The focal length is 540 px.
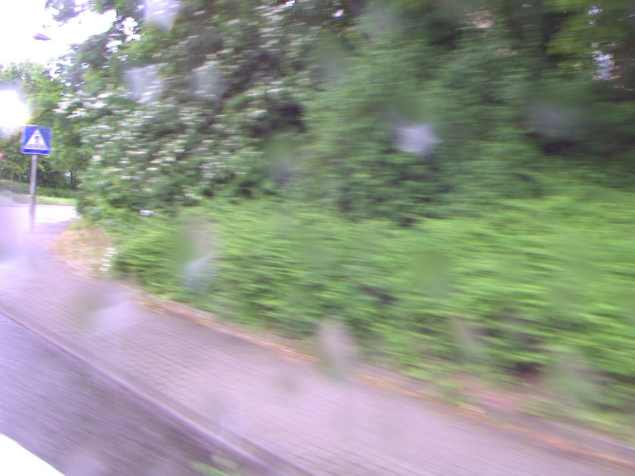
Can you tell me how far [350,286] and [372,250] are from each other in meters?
0.41

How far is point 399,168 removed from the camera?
620cm

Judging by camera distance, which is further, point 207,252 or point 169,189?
point 169,189

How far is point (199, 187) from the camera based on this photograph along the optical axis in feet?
29.0

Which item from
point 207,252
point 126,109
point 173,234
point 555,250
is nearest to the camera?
point 555,250

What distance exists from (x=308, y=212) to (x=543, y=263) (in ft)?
10.1

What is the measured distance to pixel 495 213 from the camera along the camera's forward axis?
541 centimetres

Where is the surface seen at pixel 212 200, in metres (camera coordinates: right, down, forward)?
(-1.68, -0.59, 9.02)

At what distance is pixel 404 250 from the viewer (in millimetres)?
5444

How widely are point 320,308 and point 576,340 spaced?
8.29 feet

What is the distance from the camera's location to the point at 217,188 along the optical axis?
908cm

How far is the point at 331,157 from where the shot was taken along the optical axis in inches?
265

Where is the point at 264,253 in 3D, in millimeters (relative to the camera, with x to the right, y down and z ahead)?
(-588, 170, 6198)

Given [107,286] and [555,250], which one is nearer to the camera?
[555,250]

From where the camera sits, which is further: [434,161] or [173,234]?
[173,234]

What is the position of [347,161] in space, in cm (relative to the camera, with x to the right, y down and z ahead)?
(35, -84, 620)

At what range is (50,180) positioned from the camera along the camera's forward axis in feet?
226

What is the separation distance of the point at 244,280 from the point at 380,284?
2.09 m

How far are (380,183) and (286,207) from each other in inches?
71.1

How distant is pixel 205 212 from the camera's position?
26.4 feet

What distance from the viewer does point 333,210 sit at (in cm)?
627

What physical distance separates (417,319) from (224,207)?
4029 mm

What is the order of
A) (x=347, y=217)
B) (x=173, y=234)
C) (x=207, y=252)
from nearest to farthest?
1. (x=347, y=217)
2. (x=207, y=252)
3. (x=173, y=234)
